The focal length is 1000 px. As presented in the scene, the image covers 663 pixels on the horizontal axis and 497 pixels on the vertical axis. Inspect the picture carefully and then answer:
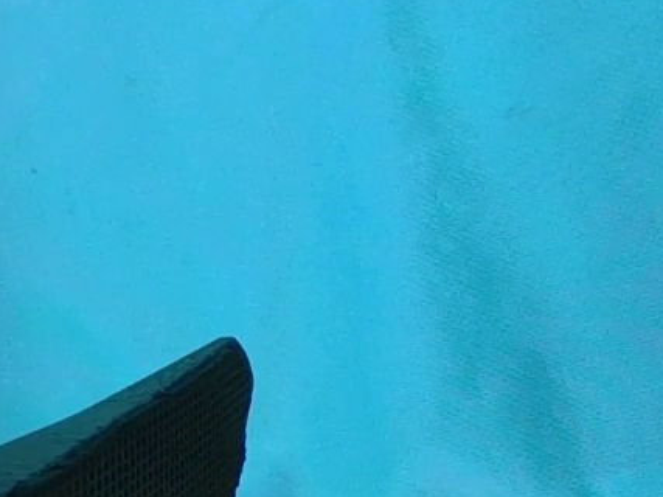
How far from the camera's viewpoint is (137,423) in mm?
120

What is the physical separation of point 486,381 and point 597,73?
8.6 cm

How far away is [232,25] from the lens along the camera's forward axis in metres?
0.329

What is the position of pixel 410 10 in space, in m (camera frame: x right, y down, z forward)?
(0.023, -0.067, 0.281)

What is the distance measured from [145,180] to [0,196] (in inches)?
3.37

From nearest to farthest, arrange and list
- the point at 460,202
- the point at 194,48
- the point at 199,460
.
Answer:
the point at 199,460 → the point at 460,202 → the point at 194,48

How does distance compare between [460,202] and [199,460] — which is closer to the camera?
[199,460]

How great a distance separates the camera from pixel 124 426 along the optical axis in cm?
11.7

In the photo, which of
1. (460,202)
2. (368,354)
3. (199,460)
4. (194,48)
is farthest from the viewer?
(194,48)

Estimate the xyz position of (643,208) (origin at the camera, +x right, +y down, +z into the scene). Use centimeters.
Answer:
(7.6, -1.0, 23.5)

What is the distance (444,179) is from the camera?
27.6 cm

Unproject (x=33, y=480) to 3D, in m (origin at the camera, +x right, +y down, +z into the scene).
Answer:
(-0.027, 0.022, 0.101)

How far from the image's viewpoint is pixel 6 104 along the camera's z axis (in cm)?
41.4

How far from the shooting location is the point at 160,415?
12.5cm

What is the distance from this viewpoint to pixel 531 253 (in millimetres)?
257

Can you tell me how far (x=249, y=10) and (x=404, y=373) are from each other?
12.4 cm

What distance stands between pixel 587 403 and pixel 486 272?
0.148 feet

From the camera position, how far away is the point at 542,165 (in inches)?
10.01

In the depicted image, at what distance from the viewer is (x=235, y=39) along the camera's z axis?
0.328m

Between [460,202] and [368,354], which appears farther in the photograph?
[368,354]

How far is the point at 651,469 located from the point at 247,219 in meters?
0.153

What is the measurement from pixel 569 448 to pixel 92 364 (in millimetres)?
197
